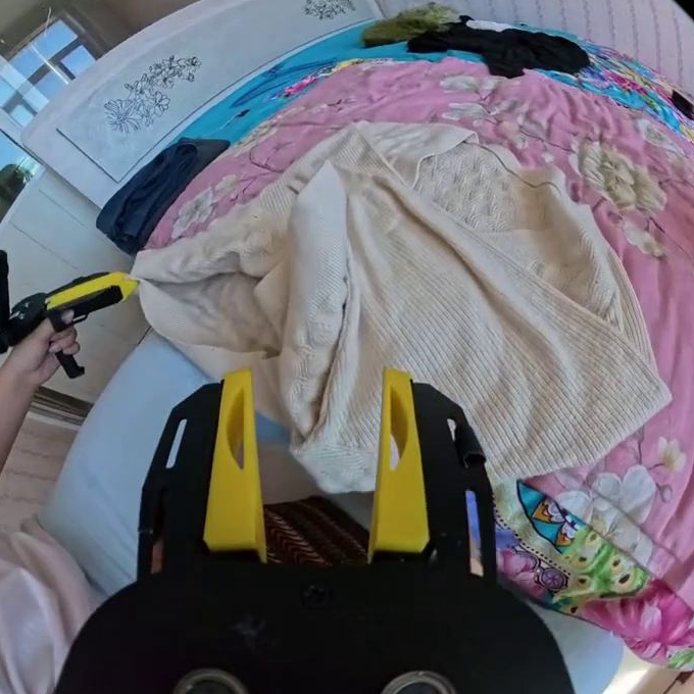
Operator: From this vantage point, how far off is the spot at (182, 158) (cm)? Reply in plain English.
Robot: 56.1 centimeters.
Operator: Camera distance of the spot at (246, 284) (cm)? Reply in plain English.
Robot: It's roughly 35.2 centimeters from the lens.
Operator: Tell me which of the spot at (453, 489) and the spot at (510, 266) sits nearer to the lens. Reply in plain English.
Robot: It looks like the spot at (453, 489) is nearer.
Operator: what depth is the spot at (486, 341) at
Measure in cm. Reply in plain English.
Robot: That's 23.0 centimeters.
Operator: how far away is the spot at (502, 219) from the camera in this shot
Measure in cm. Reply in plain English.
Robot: It's roughly 28.0 centimeters from the lens.
